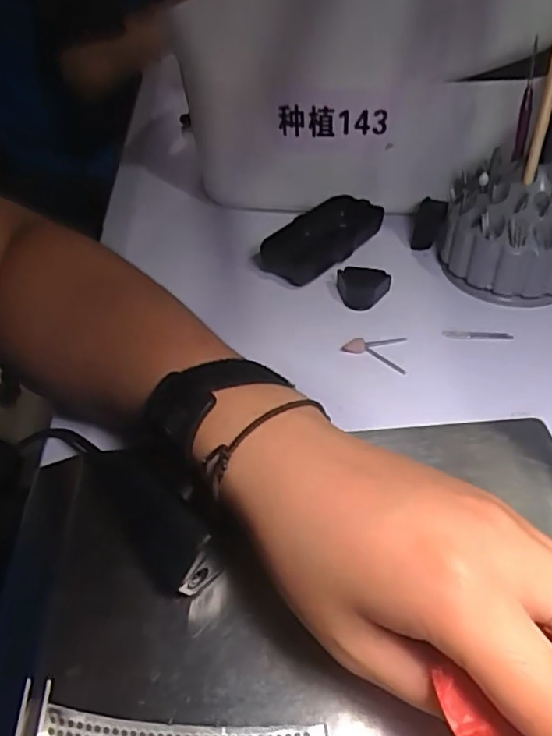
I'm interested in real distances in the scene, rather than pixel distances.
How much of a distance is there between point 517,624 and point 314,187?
405mm

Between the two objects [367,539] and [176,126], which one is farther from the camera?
[176,126]

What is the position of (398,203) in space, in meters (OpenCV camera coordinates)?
(0.105, -0.140, 0.497)

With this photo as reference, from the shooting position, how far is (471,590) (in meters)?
0.171

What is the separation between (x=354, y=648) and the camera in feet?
0.650

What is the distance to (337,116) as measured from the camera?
0.448m

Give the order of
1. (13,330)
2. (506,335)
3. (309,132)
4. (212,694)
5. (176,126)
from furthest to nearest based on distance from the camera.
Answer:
(176,126)
(309,132)
(506,335)
(13,330)
(212,694)

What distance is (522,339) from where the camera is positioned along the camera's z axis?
399mm

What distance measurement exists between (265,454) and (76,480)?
147 millimetres

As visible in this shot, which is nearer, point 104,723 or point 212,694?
point 104,723

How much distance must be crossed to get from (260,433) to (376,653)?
0.304ft

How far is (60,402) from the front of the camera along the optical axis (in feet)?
1.145

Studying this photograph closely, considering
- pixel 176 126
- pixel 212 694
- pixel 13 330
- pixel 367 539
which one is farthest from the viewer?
pixel 176 126

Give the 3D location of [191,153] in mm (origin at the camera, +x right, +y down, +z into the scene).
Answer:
(-94, -239, 647)

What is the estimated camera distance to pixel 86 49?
30.36 inches

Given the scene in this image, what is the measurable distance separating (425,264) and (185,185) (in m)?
0.251

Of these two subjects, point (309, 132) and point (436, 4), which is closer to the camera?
point (309, 132)

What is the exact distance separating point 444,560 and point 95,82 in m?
0.811

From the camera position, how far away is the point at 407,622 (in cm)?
18.1

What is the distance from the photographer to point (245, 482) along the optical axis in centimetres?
23.1

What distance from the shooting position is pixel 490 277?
1.364 feet

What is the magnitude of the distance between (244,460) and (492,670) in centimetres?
11.3

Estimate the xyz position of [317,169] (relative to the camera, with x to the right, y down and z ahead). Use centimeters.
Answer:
(3.5, -16.5, 48.5)
